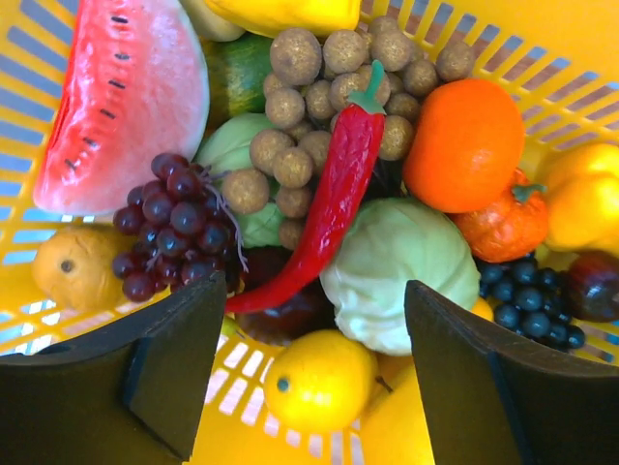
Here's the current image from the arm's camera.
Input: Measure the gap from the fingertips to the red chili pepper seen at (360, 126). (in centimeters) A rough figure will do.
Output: It measures 8 centimeters.
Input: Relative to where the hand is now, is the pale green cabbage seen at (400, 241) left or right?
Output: Right, judging by the image.
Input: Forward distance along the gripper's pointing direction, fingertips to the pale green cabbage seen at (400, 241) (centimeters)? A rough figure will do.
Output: Roughly 5 centimeters ahead of the tips.
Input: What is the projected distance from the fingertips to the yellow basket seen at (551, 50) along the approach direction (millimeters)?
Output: Still 138 millimeters.
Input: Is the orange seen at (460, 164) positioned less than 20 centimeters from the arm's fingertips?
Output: yes
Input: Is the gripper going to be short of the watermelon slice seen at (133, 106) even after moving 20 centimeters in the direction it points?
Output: no
